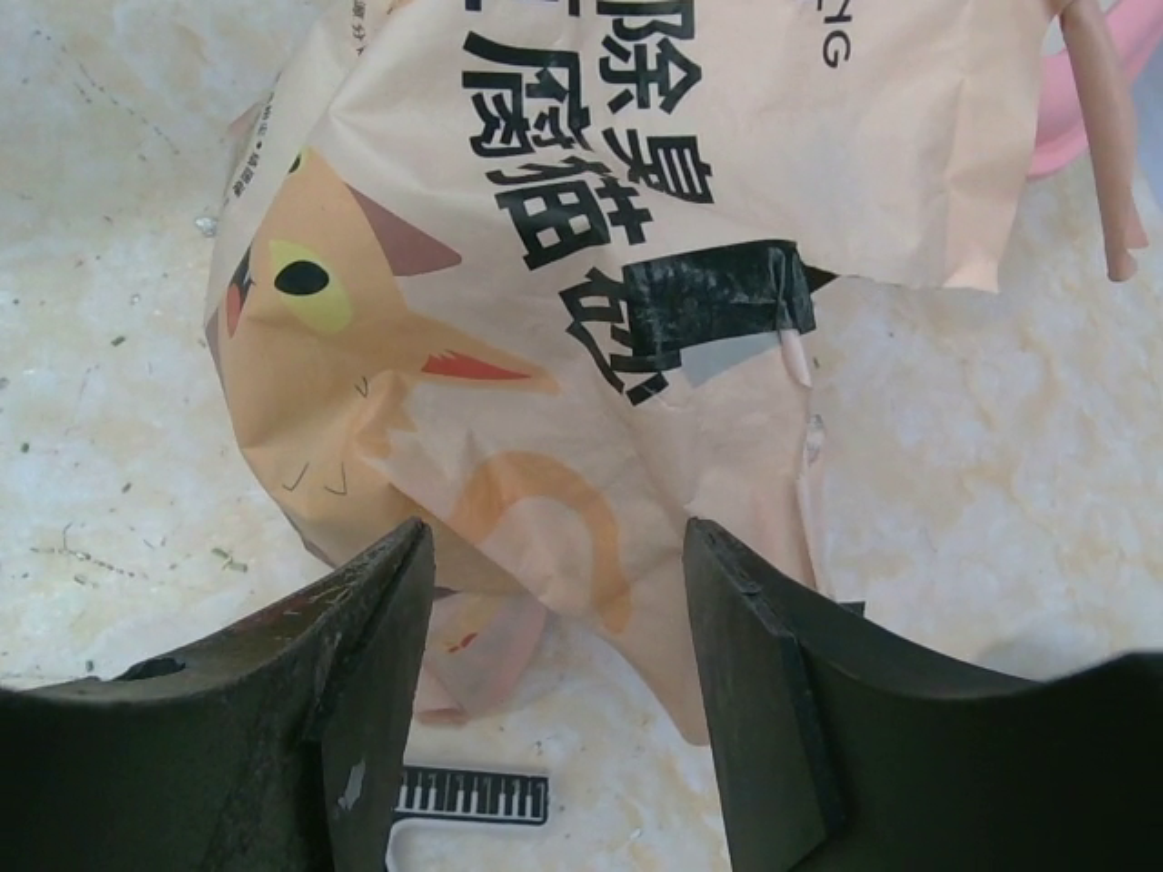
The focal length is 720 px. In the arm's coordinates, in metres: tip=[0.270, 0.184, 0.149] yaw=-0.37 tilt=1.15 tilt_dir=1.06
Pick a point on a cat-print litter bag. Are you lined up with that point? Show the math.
Cat-print litter bag: at (531, 235)
Where the gripper would land if lowered vertically: (553, 542)
Error right in the image ≈ -0.016 m
Error up in the image ≈ 0.052 m
Image right, in the arm's axes = (cos(yaw), sin(yaw)) = (cos(-0.37), sin(-0.37)) = (0.932, -0.362)
Image up, in the arm's axes = (-sin(yaw), cos(yaw)) = (0.362, 0.932)
Move = error right * image right + error up * image up = -0.016 * (0.932, -0.362) + 0.052 * (0.362, 0.932) = (0.004, 0.054) m
New position = tip + move = (0.270, 0.184) + (0.004, 0.054) = (0.274, 0.238) m
Length of the move = sqrt(0.004^2 + 0.054^2) = 0.054 m
Lined up (within 0.02 m)? 0.054 >= 0.02, so no
